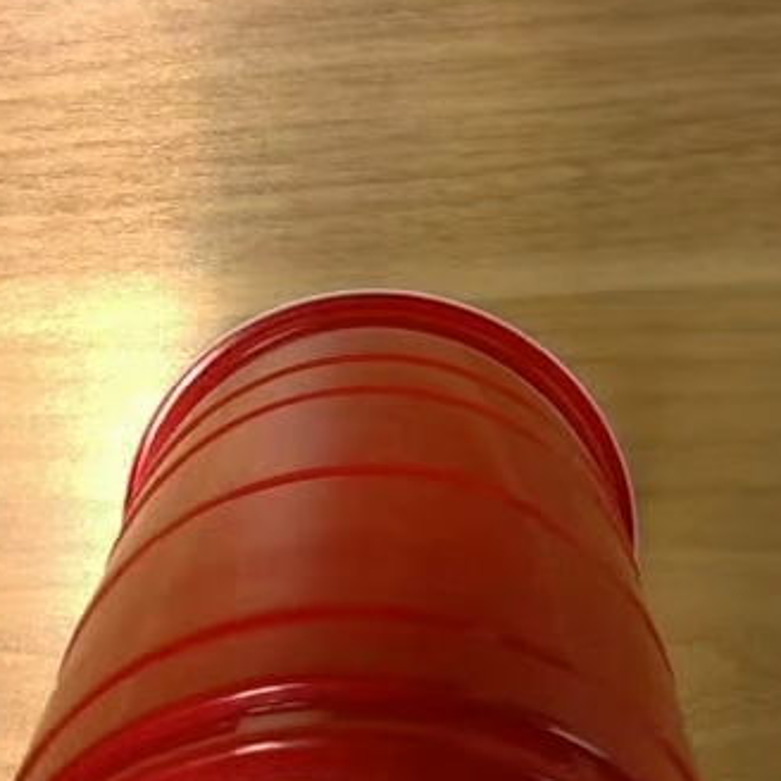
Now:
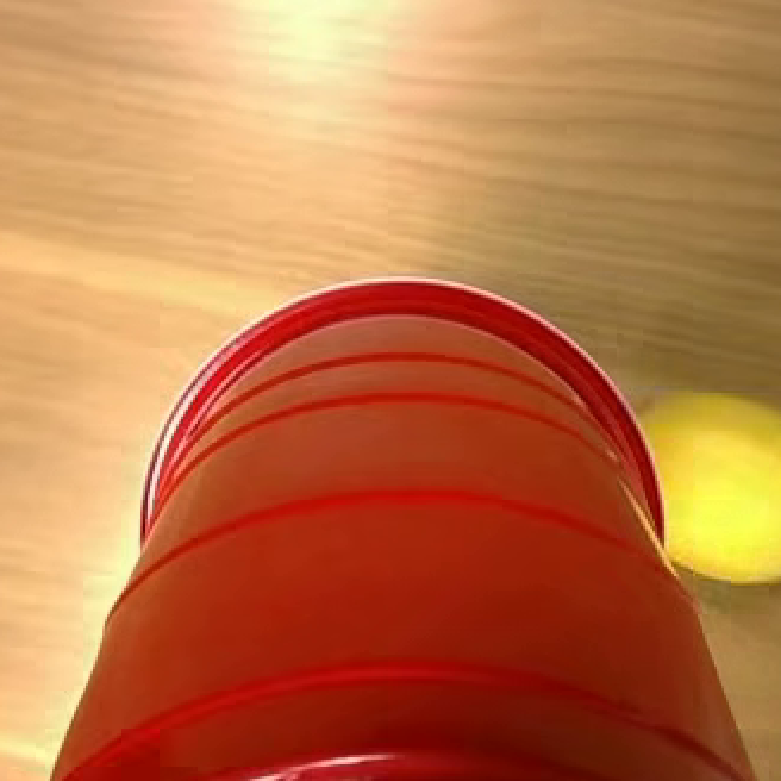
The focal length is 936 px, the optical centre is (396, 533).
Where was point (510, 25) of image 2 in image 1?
out of view
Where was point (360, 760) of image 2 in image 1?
moved
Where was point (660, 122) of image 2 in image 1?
out of view
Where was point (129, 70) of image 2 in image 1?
out of view
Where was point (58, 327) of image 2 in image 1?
out of view
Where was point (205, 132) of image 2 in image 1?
out of view
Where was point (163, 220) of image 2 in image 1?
out of view
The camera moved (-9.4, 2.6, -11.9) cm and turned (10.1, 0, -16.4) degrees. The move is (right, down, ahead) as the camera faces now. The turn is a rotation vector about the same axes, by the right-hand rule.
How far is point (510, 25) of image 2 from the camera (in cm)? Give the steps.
In image 1: out of view, so can't triangulate
Depth by eye ~ 26.9 cm
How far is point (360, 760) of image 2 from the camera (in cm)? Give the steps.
In image 1: it moved, so can't triangulate
Depth by eye ~ 6.3 cm
